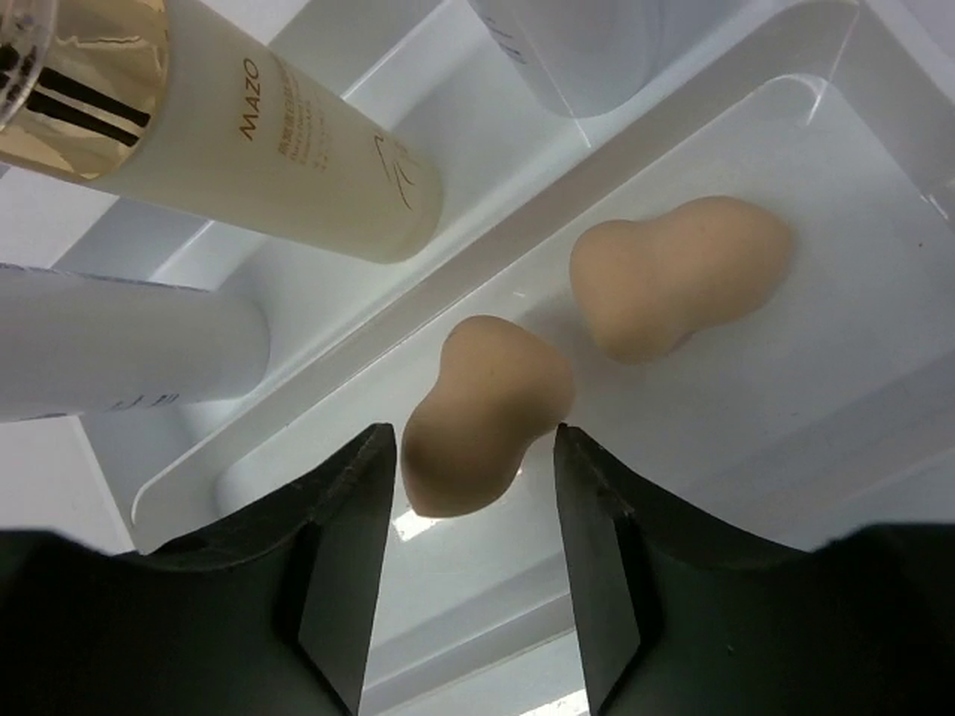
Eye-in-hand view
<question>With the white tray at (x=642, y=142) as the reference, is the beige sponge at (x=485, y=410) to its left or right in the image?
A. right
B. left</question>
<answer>B. left</answer>
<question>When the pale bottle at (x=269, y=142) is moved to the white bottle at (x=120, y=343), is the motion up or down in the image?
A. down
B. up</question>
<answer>A. down</answer>
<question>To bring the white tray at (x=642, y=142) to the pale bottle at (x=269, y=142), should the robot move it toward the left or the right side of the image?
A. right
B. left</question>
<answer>B. left</answer>
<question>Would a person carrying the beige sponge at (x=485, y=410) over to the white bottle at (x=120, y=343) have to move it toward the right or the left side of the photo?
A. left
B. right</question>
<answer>A. left</answer>
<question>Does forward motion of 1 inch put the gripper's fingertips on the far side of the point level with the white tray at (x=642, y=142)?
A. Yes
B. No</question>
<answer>B. No</answer>
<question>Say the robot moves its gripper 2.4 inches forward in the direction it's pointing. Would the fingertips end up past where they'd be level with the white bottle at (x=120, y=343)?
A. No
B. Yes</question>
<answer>B. Yes</answer>
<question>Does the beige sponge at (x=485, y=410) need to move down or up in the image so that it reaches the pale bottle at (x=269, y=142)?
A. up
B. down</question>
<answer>A. up</answer>
